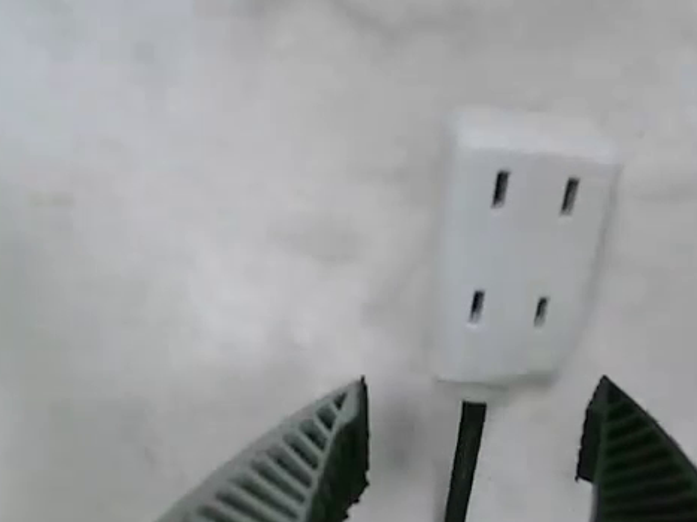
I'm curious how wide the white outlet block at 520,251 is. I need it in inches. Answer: 1.2
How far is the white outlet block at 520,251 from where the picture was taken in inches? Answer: 4.9
